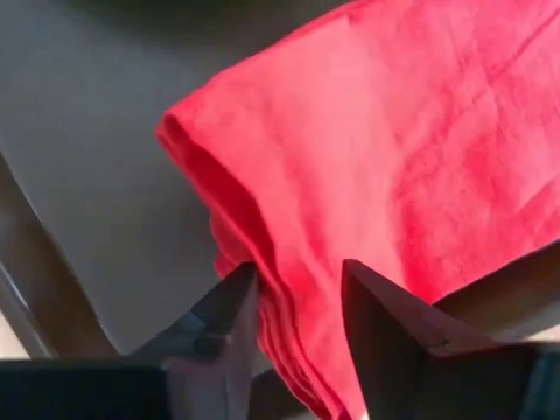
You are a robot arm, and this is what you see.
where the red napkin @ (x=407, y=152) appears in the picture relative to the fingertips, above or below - above
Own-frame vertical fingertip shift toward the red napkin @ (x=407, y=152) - up
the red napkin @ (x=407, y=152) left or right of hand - right
